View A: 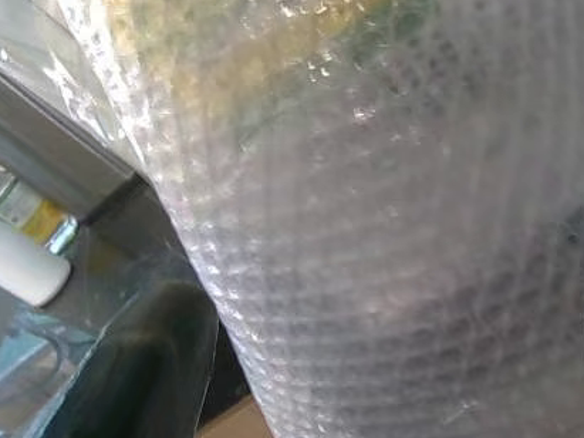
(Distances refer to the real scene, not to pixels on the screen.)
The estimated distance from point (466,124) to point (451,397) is 7 cm.
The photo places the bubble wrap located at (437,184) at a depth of 13 cm.
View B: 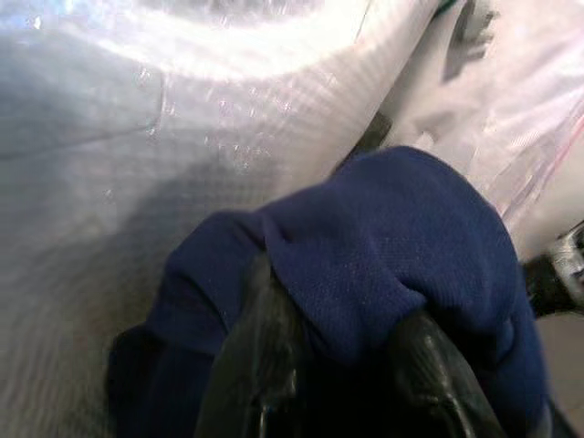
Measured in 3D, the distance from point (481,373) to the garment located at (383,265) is 4 cm.
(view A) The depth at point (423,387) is 15 cm.
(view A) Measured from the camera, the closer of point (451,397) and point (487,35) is point (487,35).
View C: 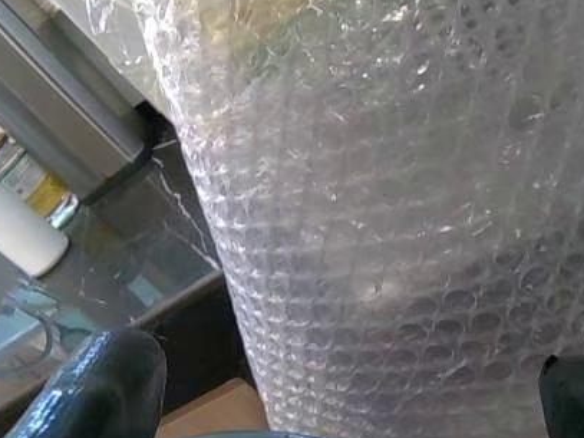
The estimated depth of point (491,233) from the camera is 14 cm.
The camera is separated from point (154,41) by 14 cm.
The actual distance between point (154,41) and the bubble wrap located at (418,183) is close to 7 cm.
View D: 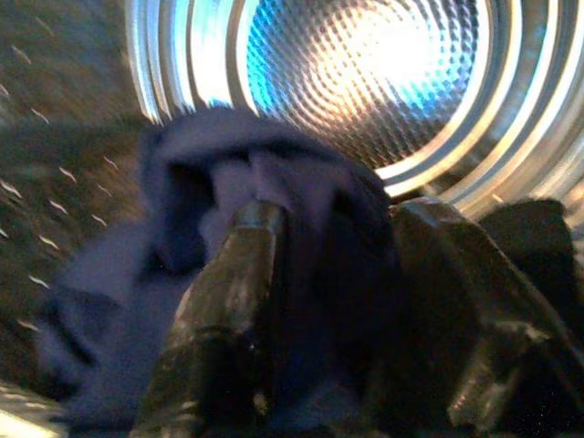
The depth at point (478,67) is 44 cm.
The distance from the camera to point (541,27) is 40 cm.
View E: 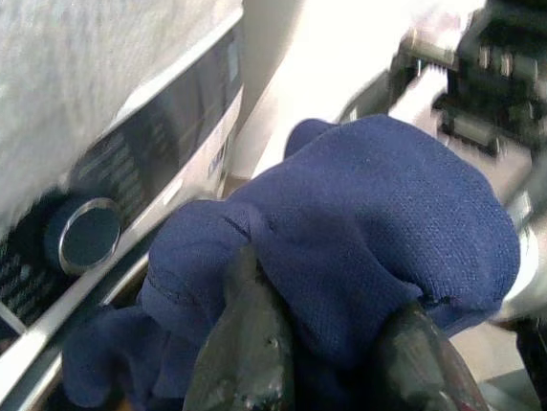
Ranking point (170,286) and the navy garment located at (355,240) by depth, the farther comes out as point (170,286).
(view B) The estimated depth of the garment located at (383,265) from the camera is 7 cm.
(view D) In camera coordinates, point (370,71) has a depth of 49 cm.
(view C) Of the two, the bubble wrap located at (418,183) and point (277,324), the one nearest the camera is the bubble wrap located at (418,183).
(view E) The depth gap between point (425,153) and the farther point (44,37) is 5 cm.
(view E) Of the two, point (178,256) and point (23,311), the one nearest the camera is point (178,256).
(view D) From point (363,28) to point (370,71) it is 5 cm.
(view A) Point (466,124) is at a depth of 12 cm.
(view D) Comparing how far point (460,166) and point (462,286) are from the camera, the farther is point (460,166).
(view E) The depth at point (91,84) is 17 cm.
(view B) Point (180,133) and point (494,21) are 34 cm apart.
